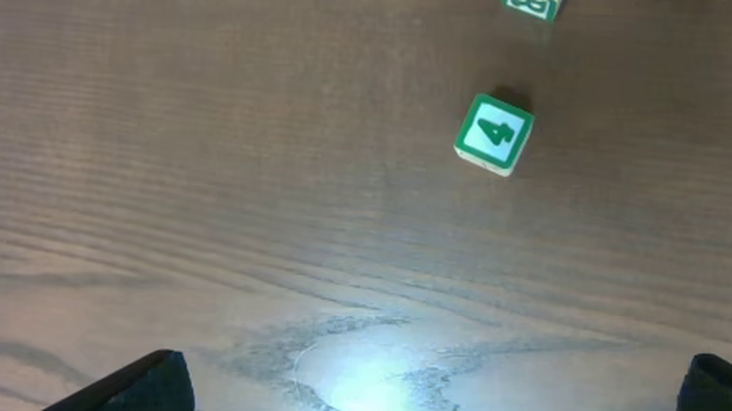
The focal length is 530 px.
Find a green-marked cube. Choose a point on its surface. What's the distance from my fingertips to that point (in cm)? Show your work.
Where the fingertips would meet: pixel (424, 380), depth ≈ 9.5 cm
Green-marked cube: pixel (497, 126), depth ≈ 25.4 cm
Ahead = object depth - fingertip depth = 25.4 - 9.5 = 15.9 cm
Right of the fingertips ≈ 3.3 cm
Down from the fingertips ≈ -6.5 cm
Straight-line distance = √(ahead² + right² + down²) = √(15.9² + 3.3² + (-6.5)²) = 17.5 cm
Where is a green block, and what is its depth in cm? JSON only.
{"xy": [521, 0], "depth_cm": 27.2}
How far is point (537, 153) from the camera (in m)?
0.281
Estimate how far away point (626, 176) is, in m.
0.274
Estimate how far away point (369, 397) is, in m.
0.282
